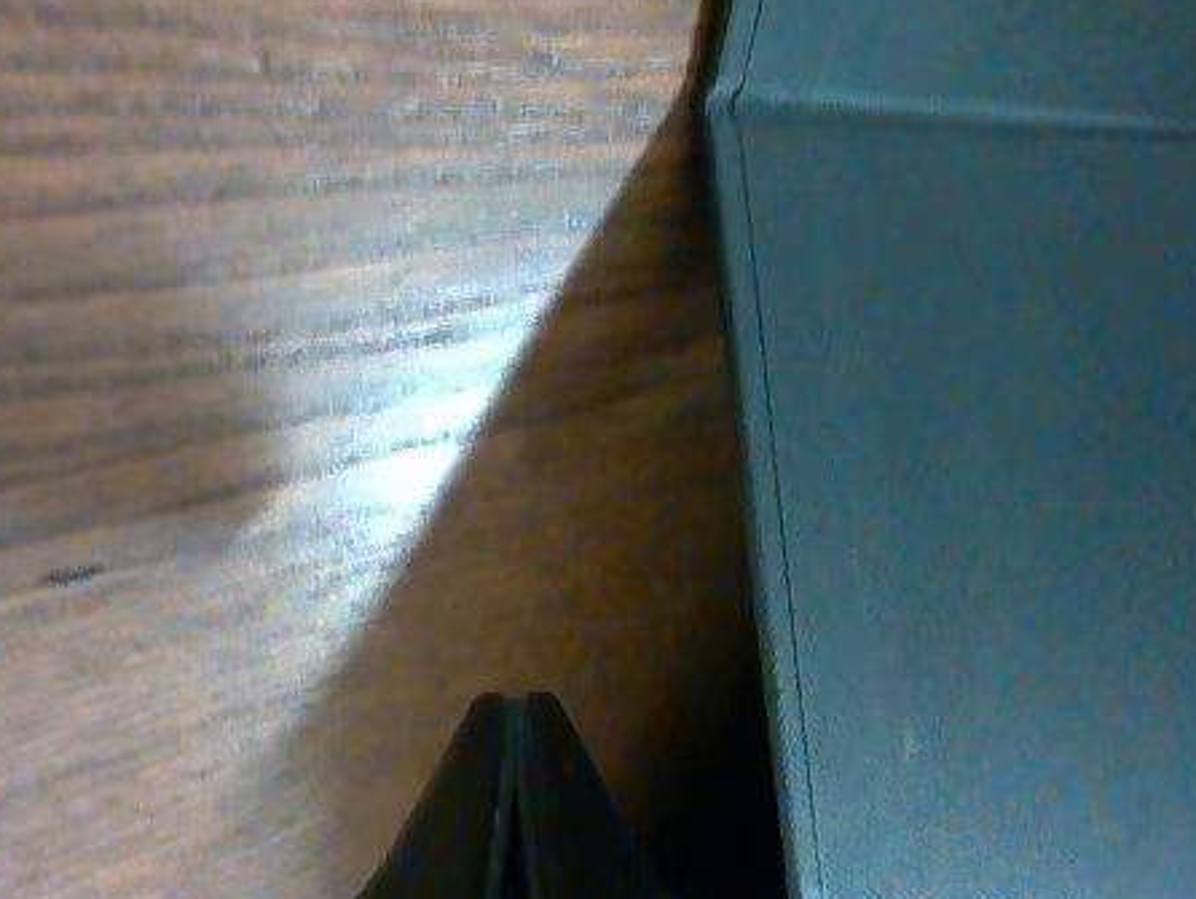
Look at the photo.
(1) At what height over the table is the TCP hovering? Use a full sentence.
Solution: The tool tip's height over the table is 1.2 inches.
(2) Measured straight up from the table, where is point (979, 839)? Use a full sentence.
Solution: Measured up from the table, point (979, 839) is at 2.0 inches.
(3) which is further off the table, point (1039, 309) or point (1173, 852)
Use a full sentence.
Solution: Of point (1039, 309) and point (1173, 852), point (1173, 852) is higher.
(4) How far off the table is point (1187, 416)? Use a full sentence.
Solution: Relative to the table, the height of point (1187, 416) is 1.1 inches.
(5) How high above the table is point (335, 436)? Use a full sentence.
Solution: Measured up from the table, point (335, 436) is at 0.0 inches.
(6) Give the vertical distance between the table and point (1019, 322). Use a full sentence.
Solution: Relative to the table, the height of point (1019, 322) is 0.7 inches.
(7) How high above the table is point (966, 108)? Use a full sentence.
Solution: Point (966, 108) is 0.0 inches above the table.
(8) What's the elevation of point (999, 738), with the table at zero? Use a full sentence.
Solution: Measured up from the table, point (999, 738) is at 1.8 inches.
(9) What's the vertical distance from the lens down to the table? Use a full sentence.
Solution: The lens's height over the table is 3.5 inches.
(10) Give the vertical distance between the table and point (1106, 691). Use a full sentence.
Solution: Measured up from the table, point (1106, 691) is at 1.8 inches.
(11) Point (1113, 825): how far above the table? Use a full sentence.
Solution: Point (1113, 825) is 2.2 inches above the table.
